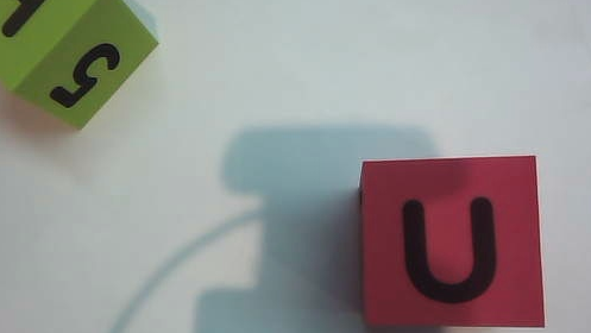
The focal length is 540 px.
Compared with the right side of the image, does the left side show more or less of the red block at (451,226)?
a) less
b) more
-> a)
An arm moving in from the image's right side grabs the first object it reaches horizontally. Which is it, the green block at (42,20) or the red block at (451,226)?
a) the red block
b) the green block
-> a)
